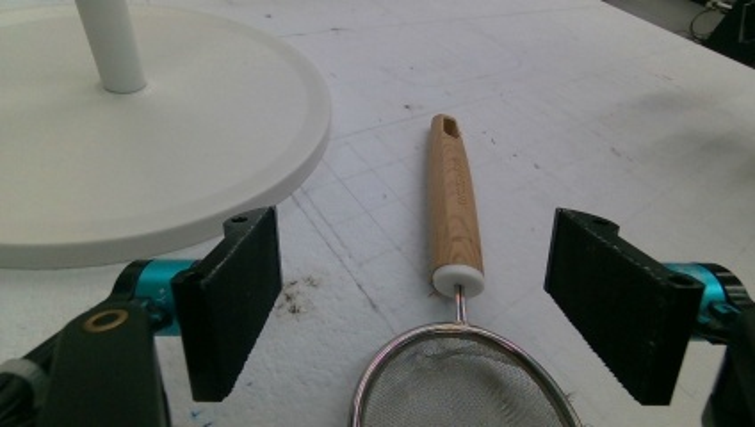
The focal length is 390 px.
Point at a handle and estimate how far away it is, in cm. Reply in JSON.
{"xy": [454, 230], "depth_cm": 15.6}
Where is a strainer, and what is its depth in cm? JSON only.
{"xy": [449, 378], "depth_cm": 12.8}
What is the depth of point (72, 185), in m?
0.148
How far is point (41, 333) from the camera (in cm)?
12.0
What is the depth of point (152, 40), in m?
0.233
